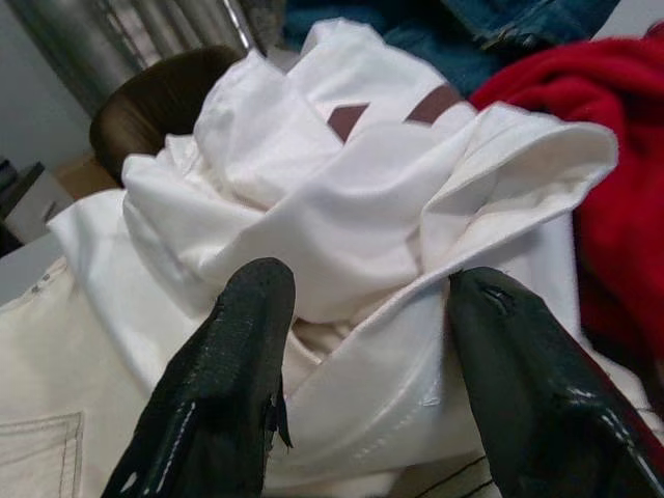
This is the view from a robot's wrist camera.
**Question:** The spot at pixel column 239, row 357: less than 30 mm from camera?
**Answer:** No.

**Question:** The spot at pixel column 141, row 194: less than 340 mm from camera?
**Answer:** Yes.

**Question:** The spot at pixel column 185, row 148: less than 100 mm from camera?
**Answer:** No.

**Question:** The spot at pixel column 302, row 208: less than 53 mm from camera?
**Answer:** No.

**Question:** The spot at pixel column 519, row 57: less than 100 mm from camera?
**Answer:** No.

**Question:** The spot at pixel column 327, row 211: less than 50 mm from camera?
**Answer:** No.

